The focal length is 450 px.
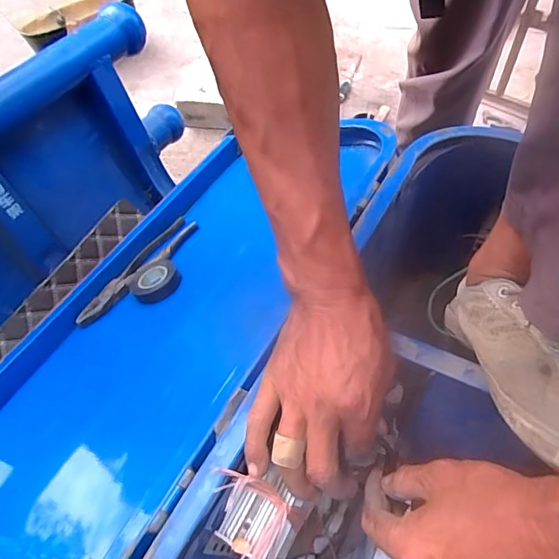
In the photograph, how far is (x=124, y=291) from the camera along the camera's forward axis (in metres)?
0.56

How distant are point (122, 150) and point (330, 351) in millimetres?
568

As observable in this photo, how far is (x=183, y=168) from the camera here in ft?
4.11

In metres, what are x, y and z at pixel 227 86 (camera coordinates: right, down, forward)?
(-0.034, -0.128, 0.298)

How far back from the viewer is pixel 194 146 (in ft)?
4.17

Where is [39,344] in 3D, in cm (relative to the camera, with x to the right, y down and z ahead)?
(-27.4, 7.4, 51.5)

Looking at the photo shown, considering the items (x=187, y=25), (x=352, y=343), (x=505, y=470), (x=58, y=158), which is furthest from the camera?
(x=187, y=25)

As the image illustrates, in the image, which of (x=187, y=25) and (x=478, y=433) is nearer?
(x=478, y=433)

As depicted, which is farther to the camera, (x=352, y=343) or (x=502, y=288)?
(x=502, y=288)

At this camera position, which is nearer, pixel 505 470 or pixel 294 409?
pixel 505 470

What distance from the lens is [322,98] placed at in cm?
31.0

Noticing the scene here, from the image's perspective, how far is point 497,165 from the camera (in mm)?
541

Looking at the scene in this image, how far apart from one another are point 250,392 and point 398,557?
5.85 inches

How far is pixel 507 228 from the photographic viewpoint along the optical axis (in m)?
0.36

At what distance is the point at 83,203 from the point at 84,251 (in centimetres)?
8.0

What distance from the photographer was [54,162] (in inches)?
25.49

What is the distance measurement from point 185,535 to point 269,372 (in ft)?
0.40

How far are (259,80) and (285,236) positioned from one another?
4.16 inches

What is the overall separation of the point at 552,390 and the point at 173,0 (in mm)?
1972

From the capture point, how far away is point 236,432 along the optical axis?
1.089ft

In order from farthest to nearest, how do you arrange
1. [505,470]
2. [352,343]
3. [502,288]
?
1. [502,288]
2. [352,343]
3. [505,470]

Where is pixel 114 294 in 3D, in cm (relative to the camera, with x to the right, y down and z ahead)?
(-20.3, 1.9, 55.3)

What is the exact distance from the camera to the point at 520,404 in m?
0.28
